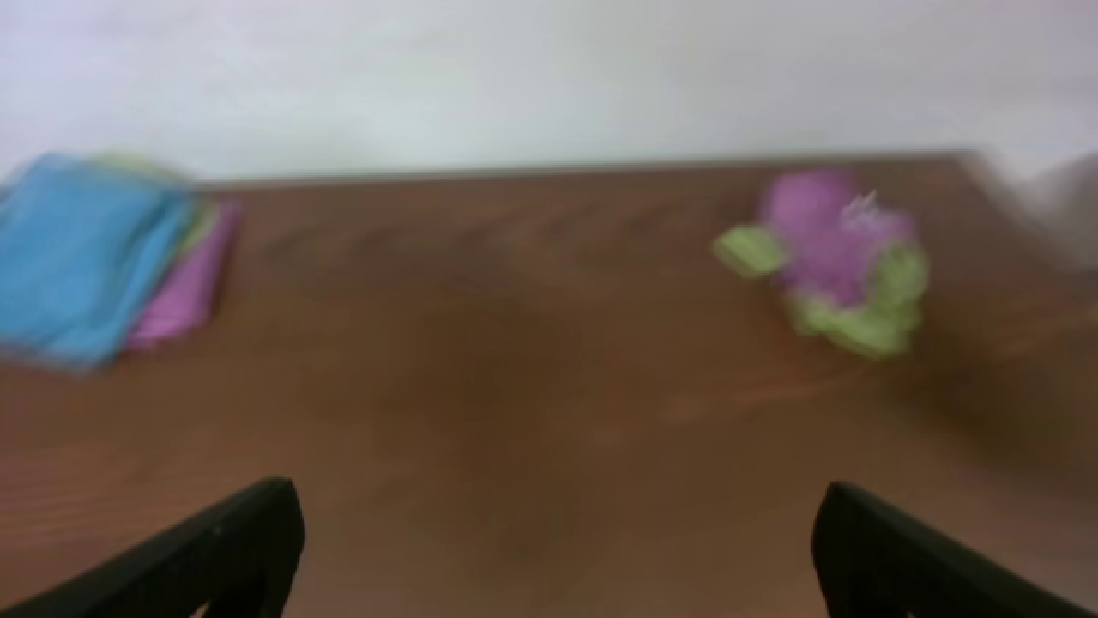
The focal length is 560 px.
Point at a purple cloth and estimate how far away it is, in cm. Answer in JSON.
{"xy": [177, 311], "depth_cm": 47.3}
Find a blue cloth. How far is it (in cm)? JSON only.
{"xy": [93, 217], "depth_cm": 43.5}
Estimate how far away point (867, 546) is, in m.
0.079
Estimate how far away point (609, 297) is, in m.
0.615
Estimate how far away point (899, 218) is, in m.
0.730
